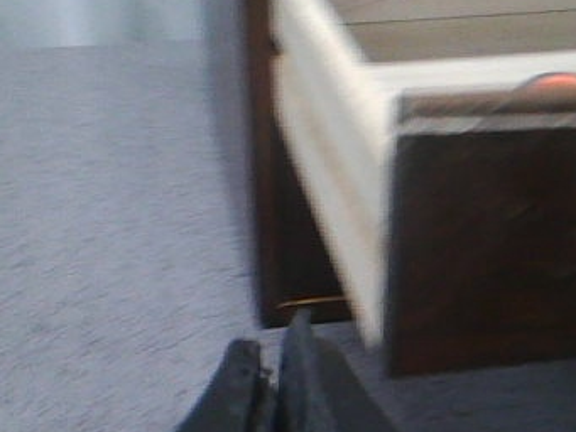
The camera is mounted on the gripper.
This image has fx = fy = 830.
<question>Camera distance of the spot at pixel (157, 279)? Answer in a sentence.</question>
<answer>The camera is 0.438 m from the spot at pixel (157, 279).</answer>
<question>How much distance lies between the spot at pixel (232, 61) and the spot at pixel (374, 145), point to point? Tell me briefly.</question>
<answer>Looks like 0.187 m.</answer>
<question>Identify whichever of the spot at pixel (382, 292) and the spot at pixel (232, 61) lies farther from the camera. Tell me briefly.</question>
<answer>Farther: the spot at pixel (232, 61)</answer>
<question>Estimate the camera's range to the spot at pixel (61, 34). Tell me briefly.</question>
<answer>Depth: 0.755 m.</answer>
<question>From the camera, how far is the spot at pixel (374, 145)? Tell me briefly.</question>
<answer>Maybe 0.201 m.</answer>
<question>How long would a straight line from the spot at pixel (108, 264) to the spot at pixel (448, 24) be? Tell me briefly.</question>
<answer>Close to 0.218 m.</answer>
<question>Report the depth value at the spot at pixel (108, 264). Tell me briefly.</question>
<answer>Approximately 0.451 m.</answer>
